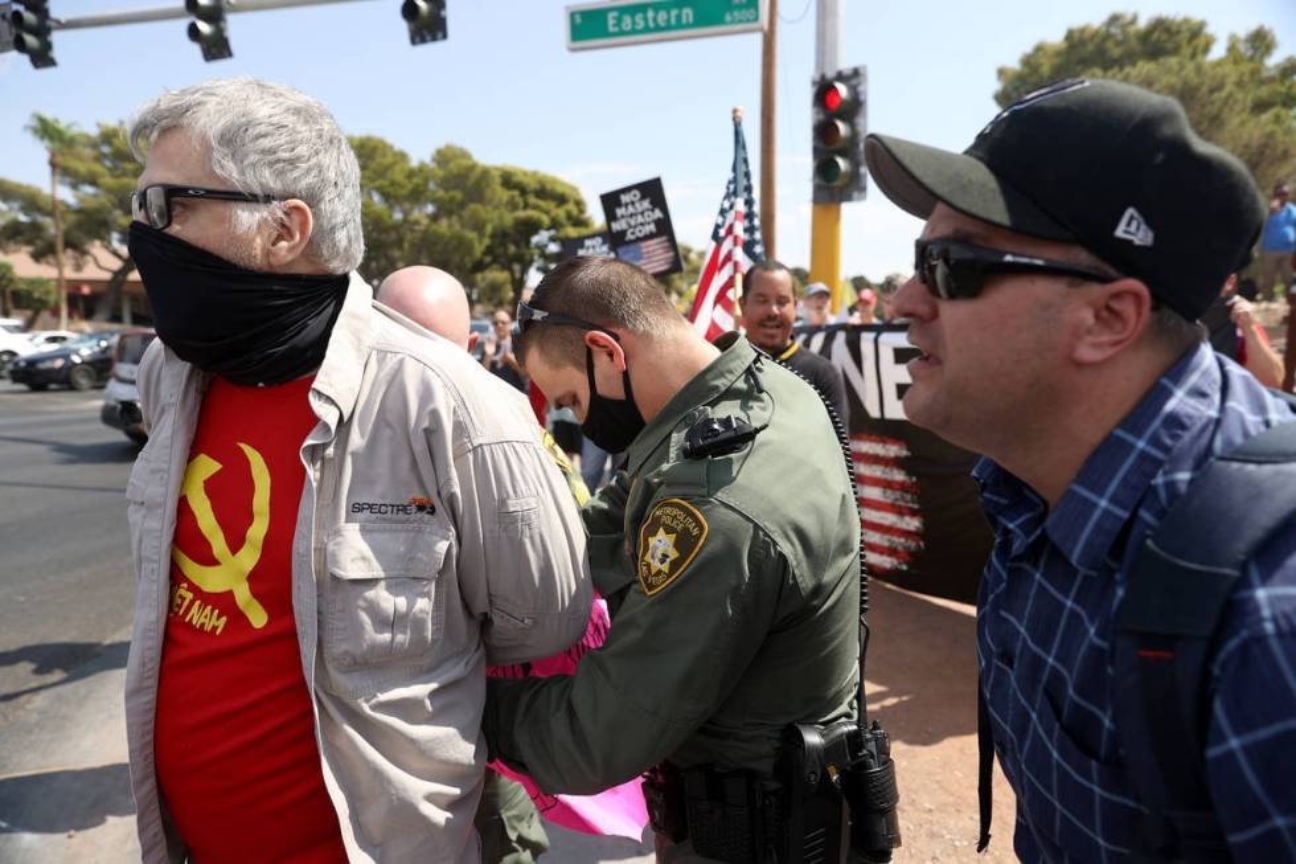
The object referred to as the black baseball cap with ne logo seen at (1095,185) is roughly 28.6 cm long.
Of the black baseball cap with ne logo seen at (1095,185) and the person in crowd seen at (316,512), the one nearer the lens is the black baseball cap with ne logo.
